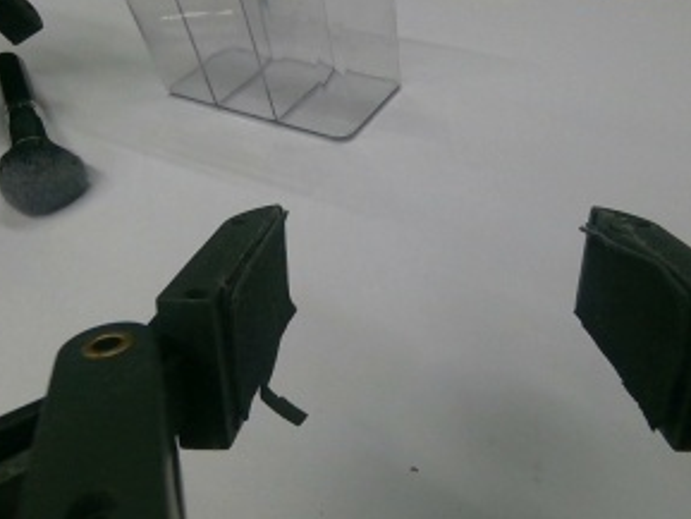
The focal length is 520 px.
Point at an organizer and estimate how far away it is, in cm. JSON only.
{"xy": [264, 37], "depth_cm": 22.5}
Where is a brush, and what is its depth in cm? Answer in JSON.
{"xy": [32, 149], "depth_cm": 23.0}
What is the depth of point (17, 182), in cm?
22.6
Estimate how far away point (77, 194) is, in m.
0.240
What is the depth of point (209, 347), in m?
0.071
